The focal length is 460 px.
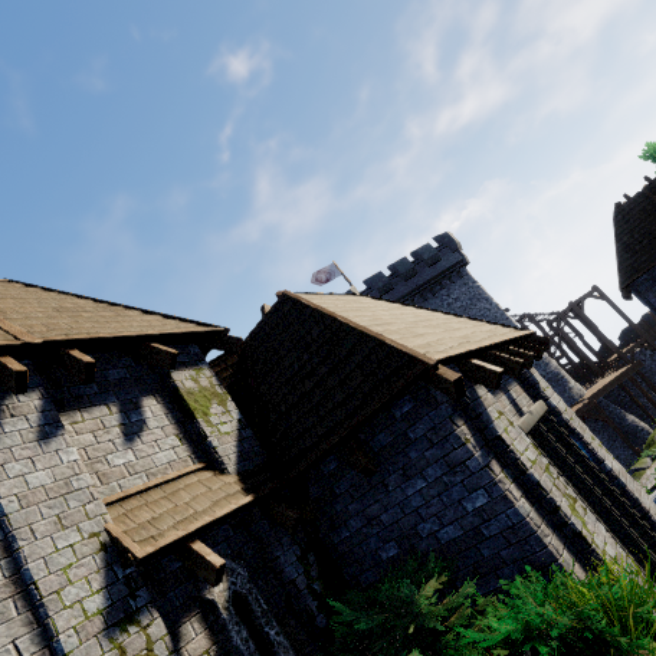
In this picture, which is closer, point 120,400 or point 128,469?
point 128,469

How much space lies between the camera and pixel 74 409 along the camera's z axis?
19.3 feet

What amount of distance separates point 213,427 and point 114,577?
2759 millimetres

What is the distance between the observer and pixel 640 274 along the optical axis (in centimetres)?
2224

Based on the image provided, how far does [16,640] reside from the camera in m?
3.74

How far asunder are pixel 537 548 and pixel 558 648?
1.82 m

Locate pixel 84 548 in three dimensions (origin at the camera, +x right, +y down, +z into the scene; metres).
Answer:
(-2.63, 2.39, 4.56)

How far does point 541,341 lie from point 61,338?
10.2 meters

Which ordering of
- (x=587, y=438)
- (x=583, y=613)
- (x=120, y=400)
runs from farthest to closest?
(x=587, y=438) → (x=120, y=400) → (x=583, y=613)

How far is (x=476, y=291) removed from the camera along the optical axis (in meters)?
39.8

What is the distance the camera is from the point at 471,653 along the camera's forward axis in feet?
14.4

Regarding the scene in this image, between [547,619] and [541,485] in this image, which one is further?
[541,485]

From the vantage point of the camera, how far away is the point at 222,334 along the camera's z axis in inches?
330

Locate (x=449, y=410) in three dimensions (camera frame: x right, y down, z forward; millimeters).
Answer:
(1618, 1152, 6245)

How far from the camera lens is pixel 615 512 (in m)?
7.67

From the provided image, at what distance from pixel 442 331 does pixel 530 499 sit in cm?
335

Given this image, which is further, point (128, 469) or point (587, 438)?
point (587, 438)

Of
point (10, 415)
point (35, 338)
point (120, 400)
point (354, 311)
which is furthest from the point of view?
point (354, 311)

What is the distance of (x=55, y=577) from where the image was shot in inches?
165

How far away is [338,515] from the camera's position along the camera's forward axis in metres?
6.94

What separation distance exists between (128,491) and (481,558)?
463 centimetres

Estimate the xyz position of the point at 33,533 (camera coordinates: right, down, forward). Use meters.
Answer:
(-3.04, 2.13, 4.35)

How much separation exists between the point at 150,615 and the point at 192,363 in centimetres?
408
